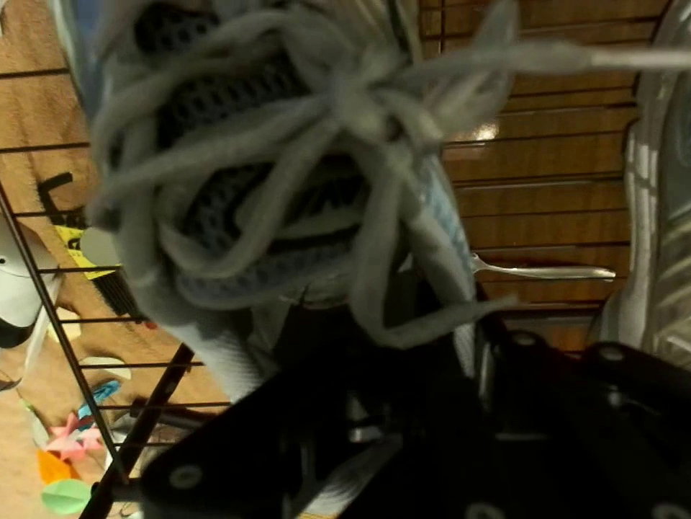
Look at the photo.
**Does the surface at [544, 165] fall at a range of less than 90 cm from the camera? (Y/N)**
Y

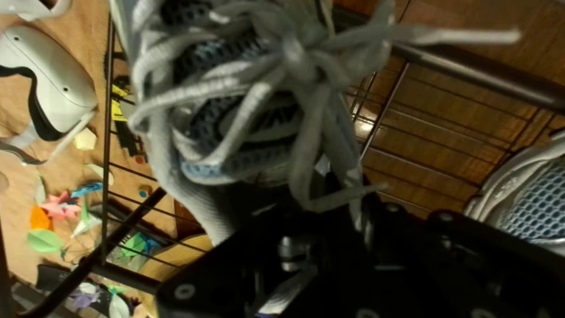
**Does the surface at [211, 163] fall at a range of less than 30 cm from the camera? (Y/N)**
Y

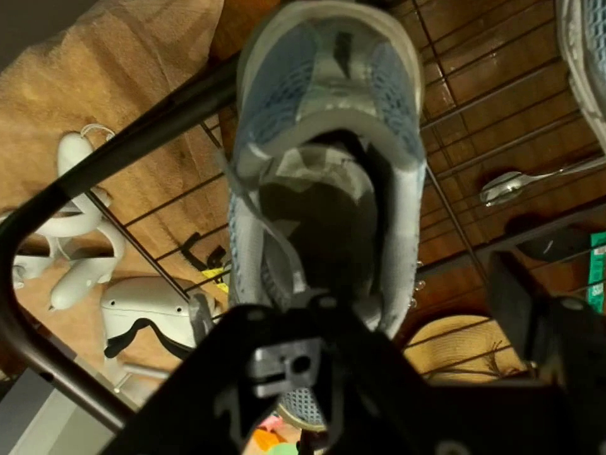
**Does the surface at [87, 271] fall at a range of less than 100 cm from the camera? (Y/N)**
Y

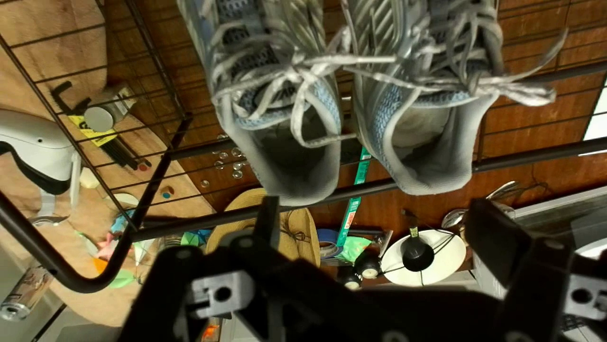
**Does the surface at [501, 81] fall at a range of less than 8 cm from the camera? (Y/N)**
N

